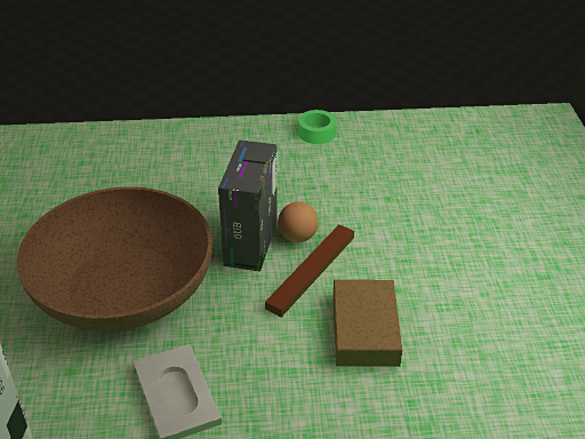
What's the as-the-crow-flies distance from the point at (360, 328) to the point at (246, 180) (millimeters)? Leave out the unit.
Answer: 176
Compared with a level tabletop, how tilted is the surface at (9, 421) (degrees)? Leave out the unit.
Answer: 90
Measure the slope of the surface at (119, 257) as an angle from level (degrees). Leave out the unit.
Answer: 0
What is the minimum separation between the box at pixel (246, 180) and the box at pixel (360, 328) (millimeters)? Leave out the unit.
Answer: 79
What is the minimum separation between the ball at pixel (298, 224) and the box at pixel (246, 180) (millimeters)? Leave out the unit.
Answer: 6
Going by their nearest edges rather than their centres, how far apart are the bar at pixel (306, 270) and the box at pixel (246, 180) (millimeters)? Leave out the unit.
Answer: 33
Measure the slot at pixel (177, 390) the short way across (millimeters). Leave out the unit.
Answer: 27
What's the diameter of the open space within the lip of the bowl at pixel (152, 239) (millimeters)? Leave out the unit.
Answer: 176
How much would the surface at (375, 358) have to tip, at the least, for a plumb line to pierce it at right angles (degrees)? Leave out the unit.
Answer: 90
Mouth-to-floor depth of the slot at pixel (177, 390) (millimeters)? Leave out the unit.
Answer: 7
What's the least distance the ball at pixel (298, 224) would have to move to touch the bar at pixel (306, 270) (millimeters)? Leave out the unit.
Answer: 11
